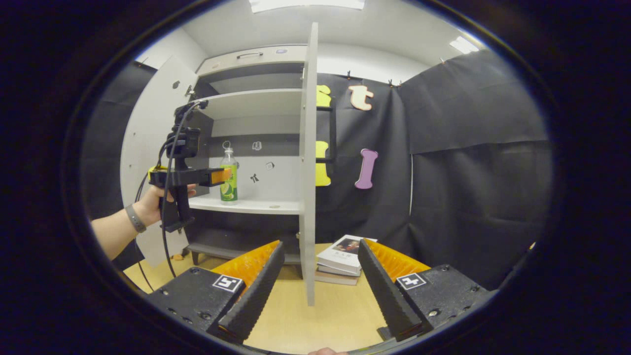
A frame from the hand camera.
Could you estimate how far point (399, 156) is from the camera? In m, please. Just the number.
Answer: 0.978
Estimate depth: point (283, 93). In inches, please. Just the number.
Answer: 18.1
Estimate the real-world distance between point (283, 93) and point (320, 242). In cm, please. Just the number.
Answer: 100.6
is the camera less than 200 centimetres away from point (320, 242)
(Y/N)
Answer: Y
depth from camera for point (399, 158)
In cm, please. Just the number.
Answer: 98.0
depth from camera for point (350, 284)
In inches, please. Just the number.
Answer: 20.9
